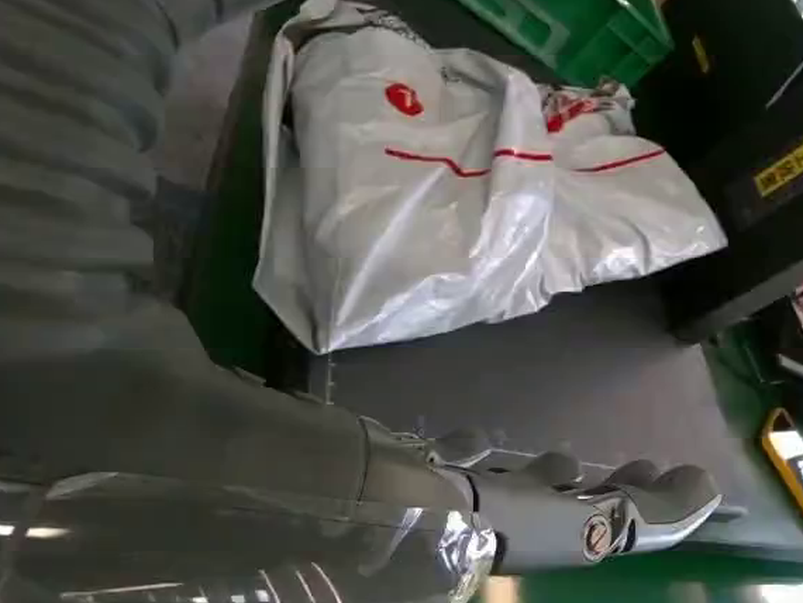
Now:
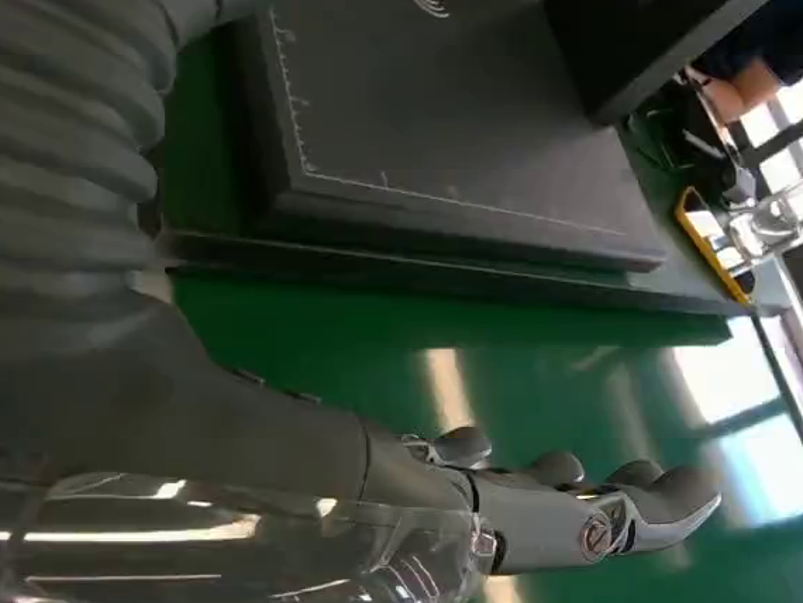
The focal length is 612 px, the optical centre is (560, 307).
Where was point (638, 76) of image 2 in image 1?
[737, 297]
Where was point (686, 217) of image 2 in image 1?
[771, 442]
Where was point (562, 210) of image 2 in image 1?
[630, 453]
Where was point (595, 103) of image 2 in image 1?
[682, 320]
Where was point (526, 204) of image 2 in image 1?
[587, 448]
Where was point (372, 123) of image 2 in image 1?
[423, 355]
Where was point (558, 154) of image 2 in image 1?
[633, 381]
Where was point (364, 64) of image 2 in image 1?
hidden
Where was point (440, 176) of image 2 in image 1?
[490, 418]
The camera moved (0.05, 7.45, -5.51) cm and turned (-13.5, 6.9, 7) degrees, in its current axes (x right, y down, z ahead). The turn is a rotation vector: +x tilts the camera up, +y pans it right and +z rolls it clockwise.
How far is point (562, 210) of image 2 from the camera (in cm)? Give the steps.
Same point in image 1: (630, 453)
Lens distortion: small
Corrected for the turn = (630, 453) rotated by (13.5, -6.9, -7) degrees = (563, 301)
Disparity in y = 301 − 210 = 91 px
Pixels from centre = 301 − 307 = -6 px
Depth = (focal length × move down − pixels from centre × move ahead) / disparity = (612 × 7.45 − (-6) × (-5.51)) / 91 = (4559.4 − 33.06) / 91 = 4526.34 / 91 = 49.7 cm
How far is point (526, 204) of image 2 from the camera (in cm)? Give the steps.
Same point in image 1: (587, 448)
Lens distortion: small
Corrected for the turn = (587, 448) rotated by (13.5, -6.9, -7) degrees = (521, 302)
Disparity in y = 302 − 204 = 98 px
Pixels from centre = 302 − 307 = -5 px
Depth = (focal length × move down − pixels from centre × move ahead) / disparity = (612 × 7.45 − (-5) × (-5.51)) / 98 = (4559.4 − 27.55) / 98 = 4531.85 / 98 = 46.2 cm
